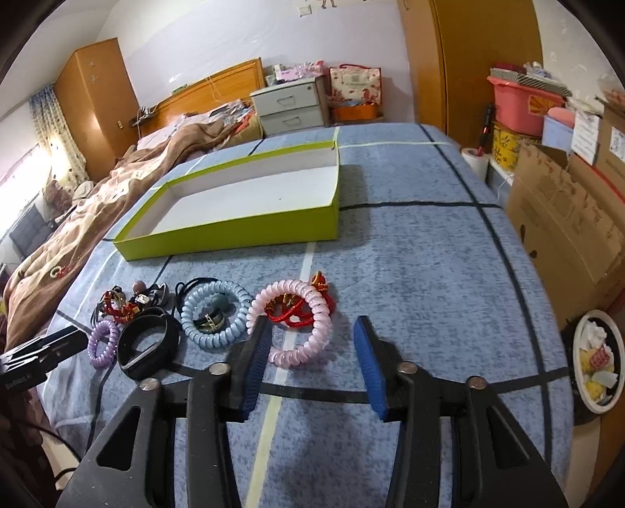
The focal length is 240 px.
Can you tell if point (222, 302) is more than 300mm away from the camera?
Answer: no
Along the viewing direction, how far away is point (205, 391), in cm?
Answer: 6.3cm.
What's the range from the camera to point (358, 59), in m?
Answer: Roughly 1.194m.
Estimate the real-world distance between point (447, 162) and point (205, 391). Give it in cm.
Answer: About 31.7cm apart.
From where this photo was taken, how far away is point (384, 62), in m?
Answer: About 1.173m from the camera.
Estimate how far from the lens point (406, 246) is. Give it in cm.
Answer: 16.8cm or so.
